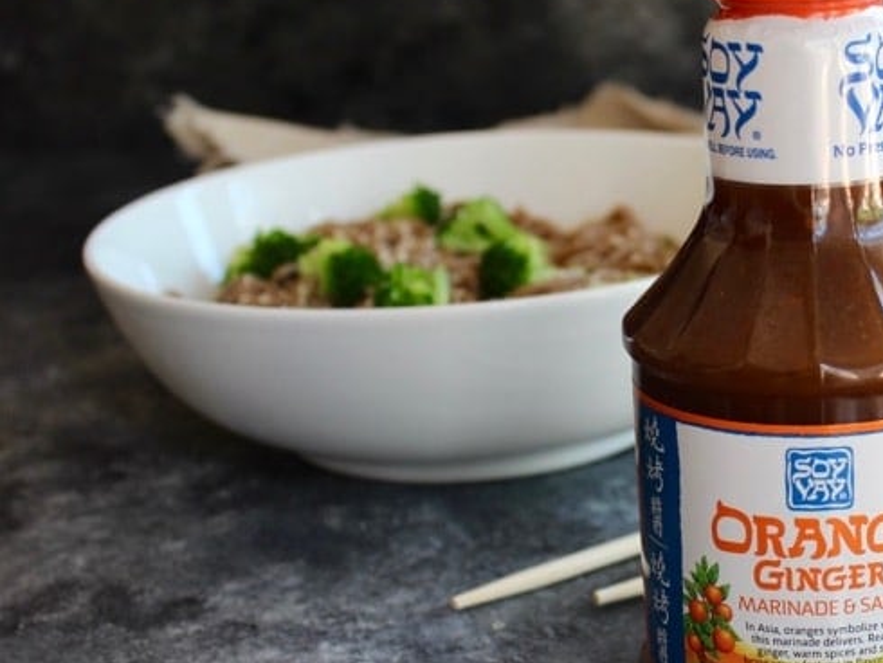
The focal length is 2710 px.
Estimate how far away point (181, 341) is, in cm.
76.7
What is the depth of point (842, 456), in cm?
59.9
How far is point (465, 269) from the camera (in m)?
0.84
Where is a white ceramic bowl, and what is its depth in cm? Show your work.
Location: (408, 352)
Opposite edges: (116, 319), (646, 287)
Size in the image = √((646 - 116)² + (319 - 287)²) = 531 px
True size ≈ 15.2 cm
Depth = focal length · true size / size in the image = 2710 · 15.2 / 531 = 77.6 cm
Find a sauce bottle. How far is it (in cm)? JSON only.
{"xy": [811, 388], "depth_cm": 59.7}
